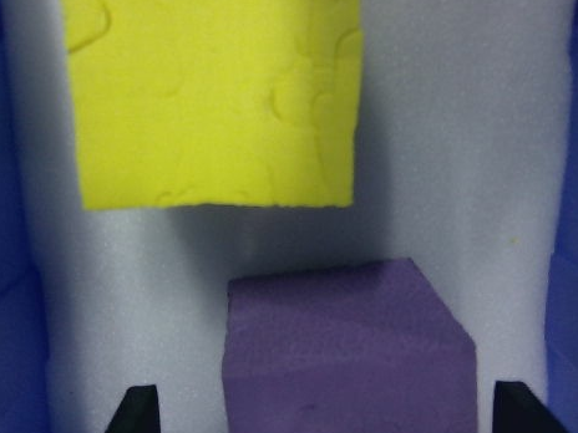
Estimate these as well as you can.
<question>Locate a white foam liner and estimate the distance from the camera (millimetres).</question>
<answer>[461, 142], 180 millimetres</answer>
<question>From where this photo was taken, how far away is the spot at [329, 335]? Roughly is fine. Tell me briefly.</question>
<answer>The camera is 147 millimetres from the spot at [329, 335].</answer>
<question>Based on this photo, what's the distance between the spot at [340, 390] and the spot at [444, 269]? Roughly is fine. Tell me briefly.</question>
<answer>approx 71 millimetres</answer>
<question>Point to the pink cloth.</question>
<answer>I don't see a pink cloth.</answer>
